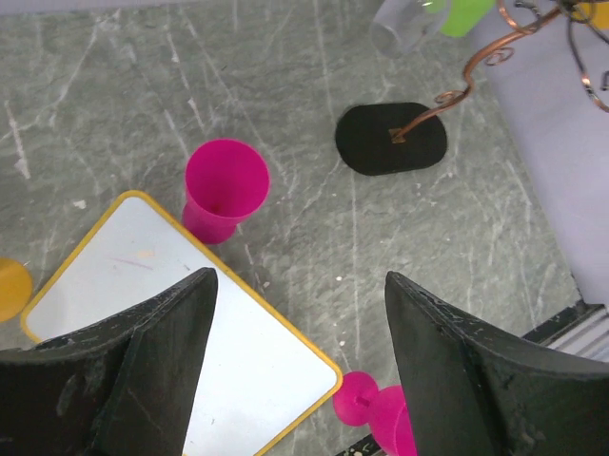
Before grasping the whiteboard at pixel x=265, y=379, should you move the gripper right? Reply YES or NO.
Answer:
NO
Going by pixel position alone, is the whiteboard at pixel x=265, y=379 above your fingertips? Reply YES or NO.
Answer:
NO
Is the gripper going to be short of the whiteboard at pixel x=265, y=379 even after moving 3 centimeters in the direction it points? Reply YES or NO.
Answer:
YES
